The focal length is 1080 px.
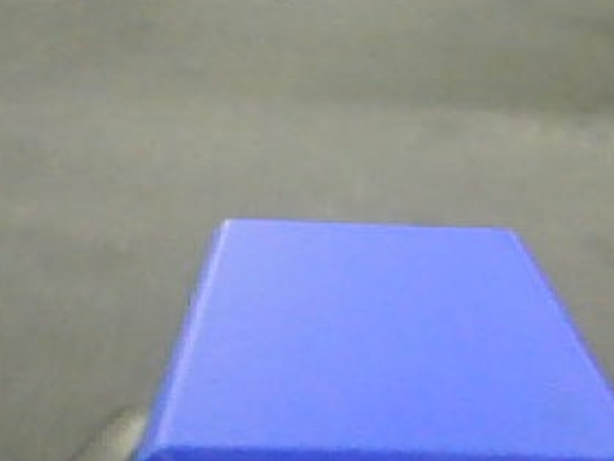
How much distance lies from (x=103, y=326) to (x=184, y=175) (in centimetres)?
17.1

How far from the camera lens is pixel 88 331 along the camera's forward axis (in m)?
0.548

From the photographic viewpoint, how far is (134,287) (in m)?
0.582

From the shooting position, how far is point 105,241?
626 mm

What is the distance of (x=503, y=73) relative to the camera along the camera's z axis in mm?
875

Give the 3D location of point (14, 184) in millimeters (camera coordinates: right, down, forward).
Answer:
(-180, -29, 688)

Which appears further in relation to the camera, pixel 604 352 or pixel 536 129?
pixel 536 129

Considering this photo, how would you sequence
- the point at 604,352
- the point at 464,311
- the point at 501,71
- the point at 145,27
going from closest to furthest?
1. the point at 464,311
2. the point at 604,352
3. the point at 501,71
4. the point at 145,27

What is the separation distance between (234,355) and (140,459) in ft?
0.057

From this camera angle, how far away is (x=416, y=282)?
0.132 meters

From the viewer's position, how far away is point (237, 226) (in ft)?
0.500

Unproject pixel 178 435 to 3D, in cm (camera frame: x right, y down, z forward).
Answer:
(-1.1, 1.8, 9.6)

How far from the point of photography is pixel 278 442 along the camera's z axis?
0.094 meters

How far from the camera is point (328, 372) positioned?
107 millimetres

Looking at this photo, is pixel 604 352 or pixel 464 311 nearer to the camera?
pixel 464 311

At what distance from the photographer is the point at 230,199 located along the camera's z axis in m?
0.673

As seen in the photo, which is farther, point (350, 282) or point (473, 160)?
point (473, 160)

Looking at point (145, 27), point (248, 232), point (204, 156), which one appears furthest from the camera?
point (145, 27)

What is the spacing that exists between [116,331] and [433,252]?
422 millimetres

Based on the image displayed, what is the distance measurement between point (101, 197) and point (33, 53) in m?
0.271

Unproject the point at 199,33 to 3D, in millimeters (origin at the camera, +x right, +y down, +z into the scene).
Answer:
(-92, -171, 949)

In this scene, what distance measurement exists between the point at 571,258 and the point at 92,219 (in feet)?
0.918
